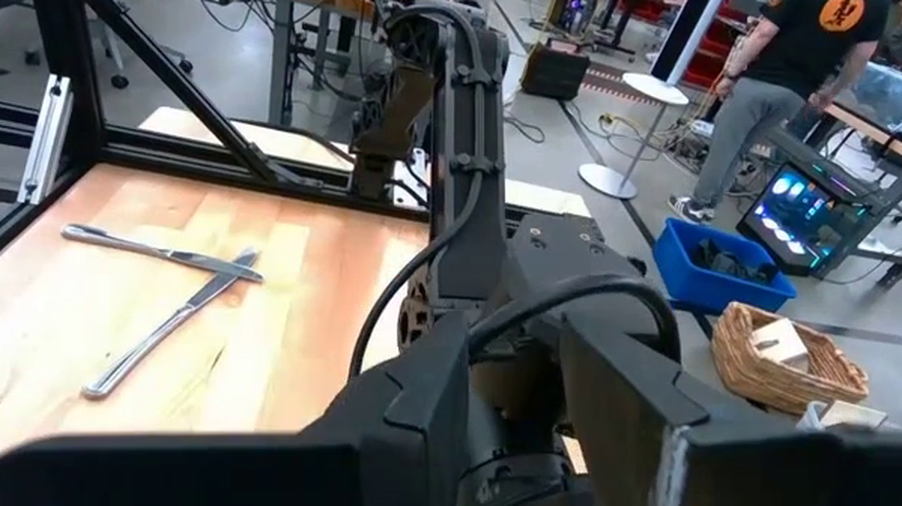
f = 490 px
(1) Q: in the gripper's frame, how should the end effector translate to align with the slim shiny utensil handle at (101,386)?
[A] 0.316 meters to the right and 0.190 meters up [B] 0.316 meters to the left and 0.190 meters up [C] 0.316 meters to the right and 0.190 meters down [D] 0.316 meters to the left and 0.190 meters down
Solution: D
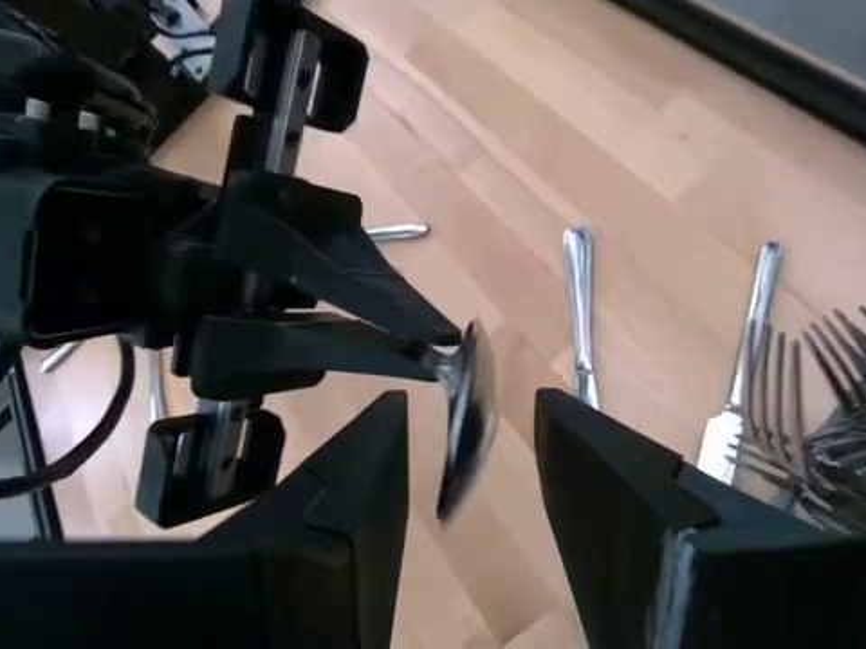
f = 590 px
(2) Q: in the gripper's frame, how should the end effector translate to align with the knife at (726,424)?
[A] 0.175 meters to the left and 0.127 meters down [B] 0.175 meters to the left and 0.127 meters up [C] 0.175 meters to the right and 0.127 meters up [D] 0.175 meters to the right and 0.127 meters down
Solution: D
